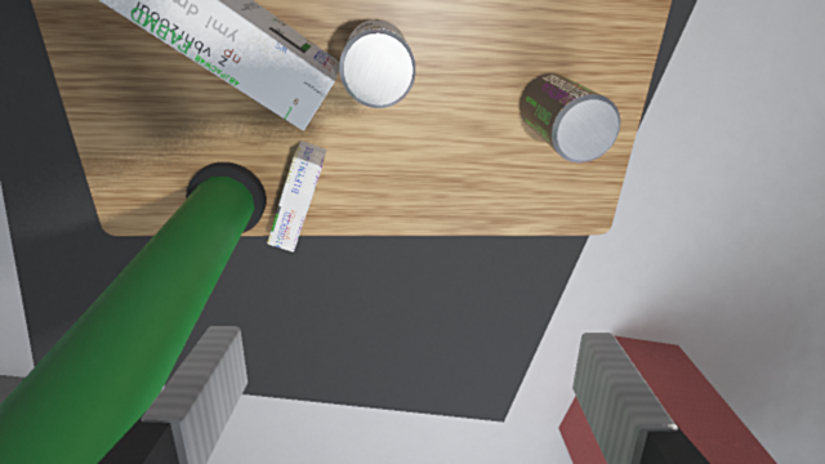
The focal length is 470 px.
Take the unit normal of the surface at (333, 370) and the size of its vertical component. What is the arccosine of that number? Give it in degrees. 0
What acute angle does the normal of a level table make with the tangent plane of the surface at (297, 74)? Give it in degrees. 90
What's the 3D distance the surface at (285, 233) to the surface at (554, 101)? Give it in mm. 323
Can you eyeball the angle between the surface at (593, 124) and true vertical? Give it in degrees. 90
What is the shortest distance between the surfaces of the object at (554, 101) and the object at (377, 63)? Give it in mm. 137
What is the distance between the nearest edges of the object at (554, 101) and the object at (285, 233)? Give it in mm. 230
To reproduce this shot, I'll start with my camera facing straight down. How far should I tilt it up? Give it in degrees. 28
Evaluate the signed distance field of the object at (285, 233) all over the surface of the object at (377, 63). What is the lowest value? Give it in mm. 92
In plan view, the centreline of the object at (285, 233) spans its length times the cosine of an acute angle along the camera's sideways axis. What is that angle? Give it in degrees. 68
